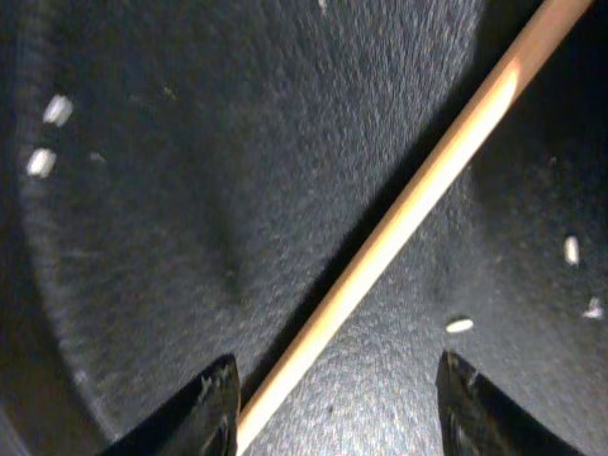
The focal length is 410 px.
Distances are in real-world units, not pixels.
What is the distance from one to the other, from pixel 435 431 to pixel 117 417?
0.094 m

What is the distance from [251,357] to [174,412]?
0.047 meters

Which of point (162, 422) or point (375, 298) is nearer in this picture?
point (162, 422)

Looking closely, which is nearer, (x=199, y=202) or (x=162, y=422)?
(x=162, y=422)

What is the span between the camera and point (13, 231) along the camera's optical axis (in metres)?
0.103

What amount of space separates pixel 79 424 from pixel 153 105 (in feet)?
0.310

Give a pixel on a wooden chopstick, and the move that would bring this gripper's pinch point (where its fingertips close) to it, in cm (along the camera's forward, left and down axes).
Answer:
(417,217), offset (-0.4, -1.8, -3.6)

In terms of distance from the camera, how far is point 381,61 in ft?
0.272

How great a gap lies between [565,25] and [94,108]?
98 millimetres

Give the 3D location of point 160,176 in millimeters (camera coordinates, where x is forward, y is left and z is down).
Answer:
(97, 33, -12)

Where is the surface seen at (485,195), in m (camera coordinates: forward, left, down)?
(0.091, -0.042, -0.007)

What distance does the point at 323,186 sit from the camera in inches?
3.71

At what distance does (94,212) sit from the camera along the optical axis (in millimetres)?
102

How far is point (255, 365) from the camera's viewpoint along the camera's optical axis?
11.5 centimetres

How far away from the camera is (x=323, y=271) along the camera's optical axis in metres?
0.102

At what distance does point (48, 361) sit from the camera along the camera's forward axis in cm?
11.6

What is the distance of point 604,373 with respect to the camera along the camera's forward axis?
10.5cm
